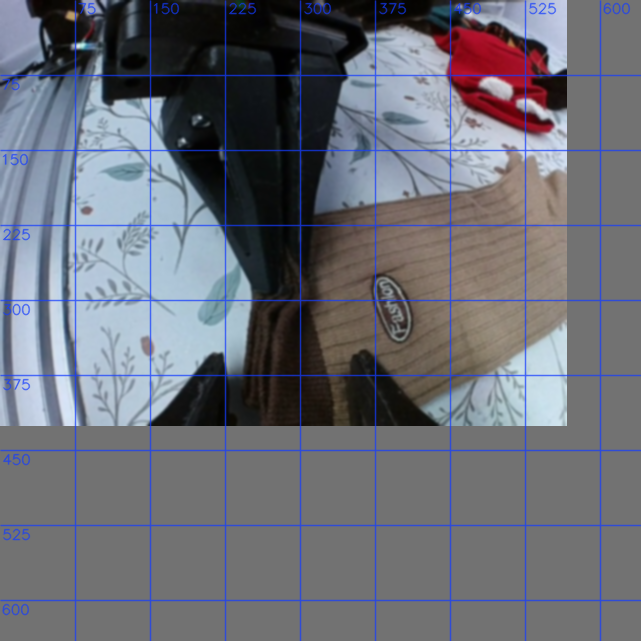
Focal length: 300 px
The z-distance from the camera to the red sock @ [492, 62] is 20.2 centimetres.
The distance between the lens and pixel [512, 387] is 8.5 centimetres.
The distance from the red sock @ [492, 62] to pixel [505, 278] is 20.6 centimetres.
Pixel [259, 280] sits 10.1 centimetres from the camera.
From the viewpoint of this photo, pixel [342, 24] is 10.2 centimetres away.
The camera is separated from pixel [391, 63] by 22.9 centimetres.
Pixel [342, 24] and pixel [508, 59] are 21.2 centimetres apart.
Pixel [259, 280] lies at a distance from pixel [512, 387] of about 11.5 centimetres.
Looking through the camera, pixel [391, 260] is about 11.7 centimetres away.
